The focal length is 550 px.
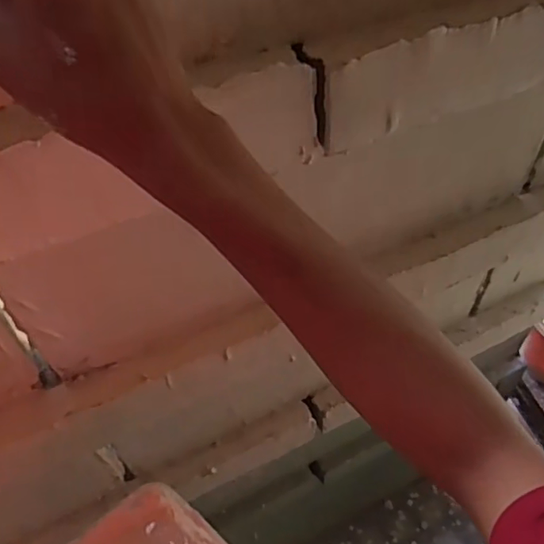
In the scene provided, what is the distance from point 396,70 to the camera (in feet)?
1.45

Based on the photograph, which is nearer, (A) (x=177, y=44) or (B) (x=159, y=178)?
(B) (x=159, y=178)

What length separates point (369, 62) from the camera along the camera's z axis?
1.407ft

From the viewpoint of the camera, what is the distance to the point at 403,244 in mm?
650

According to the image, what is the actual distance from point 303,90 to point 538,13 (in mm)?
212

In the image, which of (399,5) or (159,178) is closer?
(159,178)

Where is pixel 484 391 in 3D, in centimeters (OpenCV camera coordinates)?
(12.3, 7.0, 30.0)

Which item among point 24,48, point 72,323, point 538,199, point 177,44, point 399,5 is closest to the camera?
point 24,48

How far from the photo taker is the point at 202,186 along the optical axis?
267 millimetres

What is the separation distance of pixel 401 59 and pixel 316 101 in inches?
2.80

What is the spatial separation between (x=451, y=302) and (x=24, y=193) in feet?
2.07

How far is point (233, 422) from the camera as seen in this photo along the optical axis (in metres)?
0.80

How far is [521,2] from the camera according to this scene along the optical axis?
18.41 inches

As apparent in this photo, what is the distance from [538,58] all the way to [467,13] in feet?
0.31

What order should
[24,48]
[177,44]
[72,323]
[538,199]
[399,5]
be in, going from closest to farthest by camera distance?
[24,48]
[177,44]
[399,5]
[72,323]
[538,199]

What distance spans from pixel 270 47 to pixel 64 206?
18.6cm

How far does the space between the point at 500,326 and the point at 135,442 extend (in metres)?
0.63

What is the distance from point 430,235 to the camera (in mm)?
674

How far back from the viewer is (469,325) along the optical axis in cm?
90.7

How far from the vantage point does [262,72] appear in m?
0.41

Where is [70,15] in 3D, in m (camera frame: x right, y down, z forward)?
(-0.073, -0.094, 0.238)

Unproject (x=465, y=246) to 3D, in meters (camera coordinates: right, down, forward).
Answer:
(0.241, -0.027, 0.668)

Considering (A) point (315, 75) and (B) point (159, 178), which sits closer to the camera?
(B) point (159, 178)
